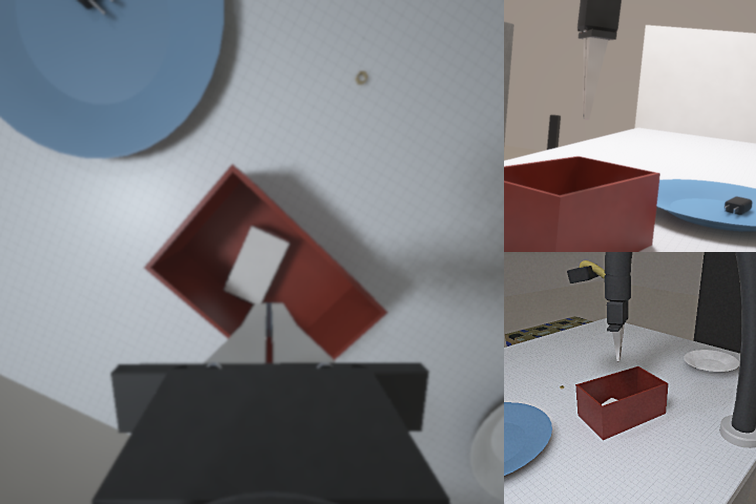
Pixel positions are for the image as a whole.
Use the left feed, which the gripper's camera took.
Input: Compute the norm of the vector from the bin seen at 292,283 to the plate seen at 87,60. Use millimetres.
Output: 291 millimetres.
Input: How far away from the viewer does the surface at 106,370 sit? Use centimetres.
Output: 33.9 centimetres.
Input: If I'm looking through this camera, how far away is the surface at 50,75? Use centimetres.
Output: 27.4 centimetres.
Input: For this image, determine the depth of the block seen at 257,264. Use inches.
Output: 10.5 inches.
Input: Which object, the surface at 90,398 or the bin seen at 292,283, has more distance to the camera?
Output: The surface at 90,398.
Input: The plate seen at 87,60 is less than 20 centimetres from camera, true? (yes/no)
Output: No.
